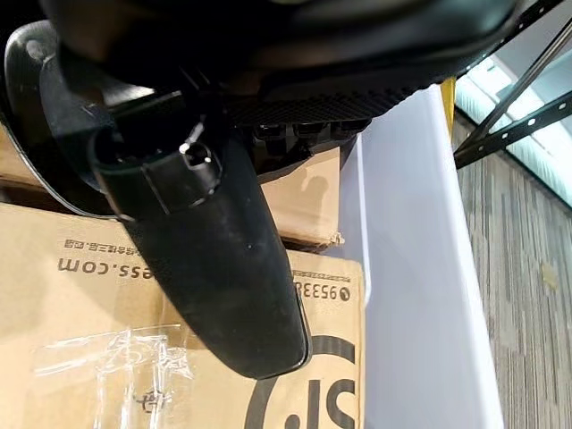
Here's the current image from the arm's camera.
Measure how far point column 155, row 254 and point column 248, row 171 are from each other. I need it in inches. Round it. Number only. 1
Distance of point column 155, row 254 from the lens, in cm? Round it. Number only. 6
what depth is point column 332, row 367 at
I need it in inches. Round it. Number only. 5
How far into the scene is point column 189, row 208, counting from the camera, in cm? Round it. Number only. 5
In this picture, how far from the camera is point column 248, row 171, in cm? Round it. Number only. 6
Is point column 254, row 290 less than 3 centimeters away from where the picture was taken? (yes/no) no
